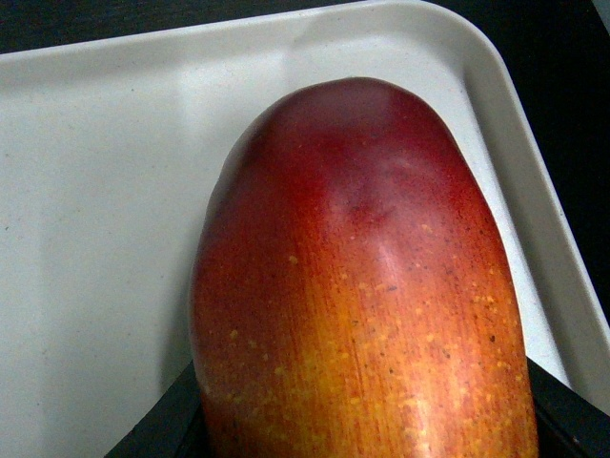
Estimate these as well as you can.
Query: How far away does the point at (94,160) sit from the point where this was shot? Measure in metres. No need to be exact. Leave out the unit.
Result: 0.12
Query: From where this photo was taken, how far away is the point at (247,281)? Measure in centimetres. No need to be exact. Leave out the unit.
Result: 6
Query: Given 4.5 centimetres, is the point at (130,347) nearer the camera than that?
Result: Nope.
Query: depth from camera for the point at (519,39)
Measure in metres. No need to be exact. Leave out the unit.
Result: 0.14
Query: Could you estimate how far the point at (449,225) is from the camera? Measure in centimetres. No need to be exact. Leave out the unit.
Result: 6
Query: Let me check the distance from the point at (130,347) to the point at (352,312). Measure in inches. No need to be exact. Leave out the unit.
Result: 3
